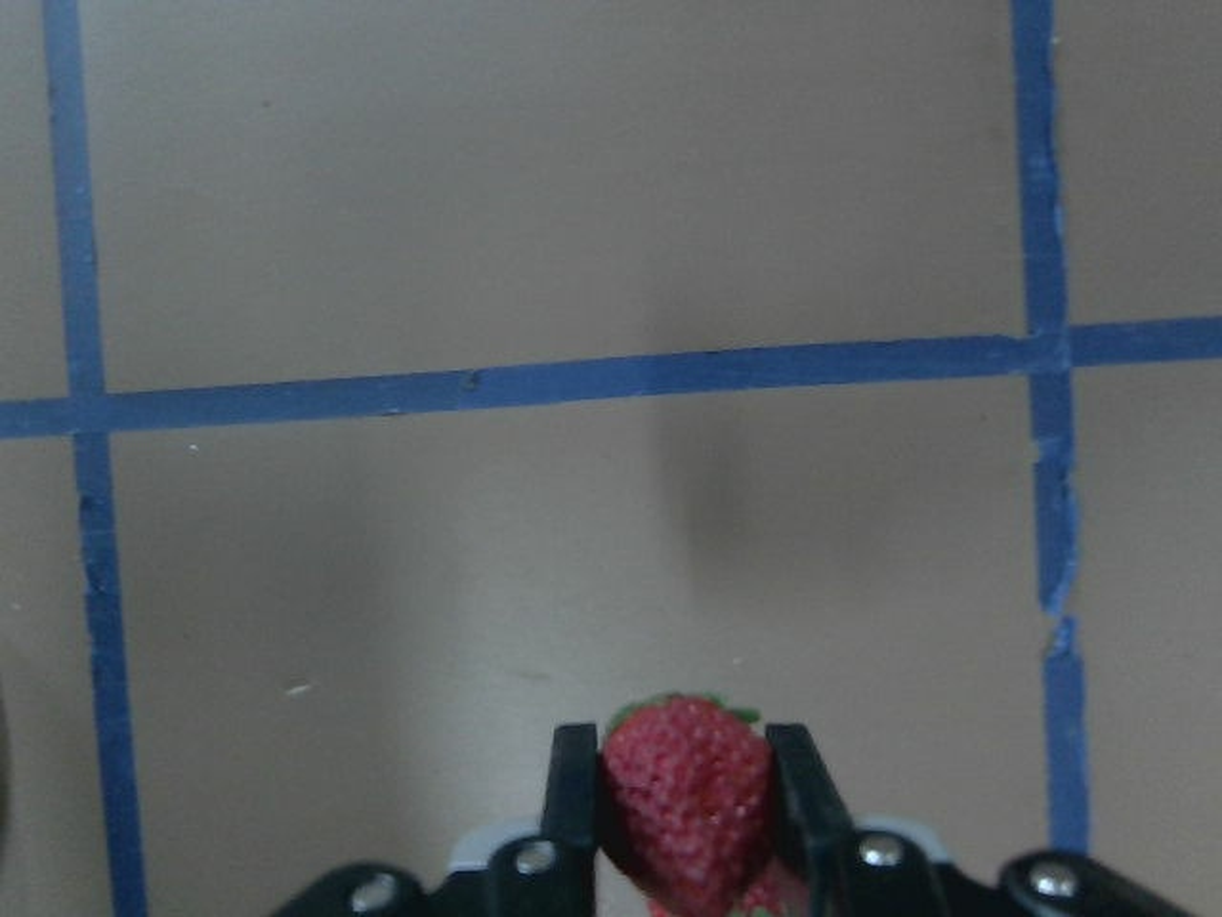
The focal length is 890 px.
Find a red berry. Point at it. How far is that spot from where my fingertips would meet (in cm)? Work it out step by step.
Where the fingertips would meet: at (681, 780), depth ≈ 16.0 cm
Red berry: at (684, 763), depth ≈ 13.3 cm
Forward = object depth − fingertip depth = 13.3 − 16.0 = -2.7 cm
Right of the fingertips ≈ -0.2 cm
Down from the fingertips ≈ -1.2 cm
Distance = √(forward² + right² + down²) = √((-2.7)² + (-0.2)² + (-1.2)²) = 3.0 cm
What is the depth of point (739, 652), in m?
0.216
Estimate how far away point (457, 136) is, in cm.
21.8
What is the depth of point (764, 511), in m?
0.215
